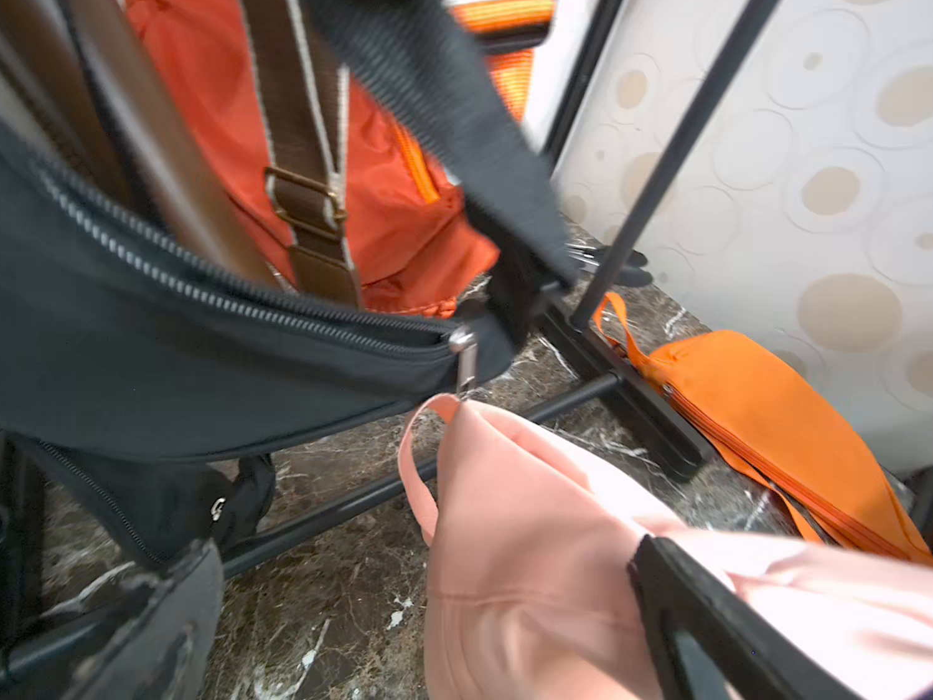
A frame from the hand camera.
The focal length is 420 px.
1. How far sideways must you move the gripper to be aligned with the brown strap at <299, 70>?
Left: 45mm
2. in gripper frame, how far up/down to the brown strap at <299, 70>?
Up: 96mm
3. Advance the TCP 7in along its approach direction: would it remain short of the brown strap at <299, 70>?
No
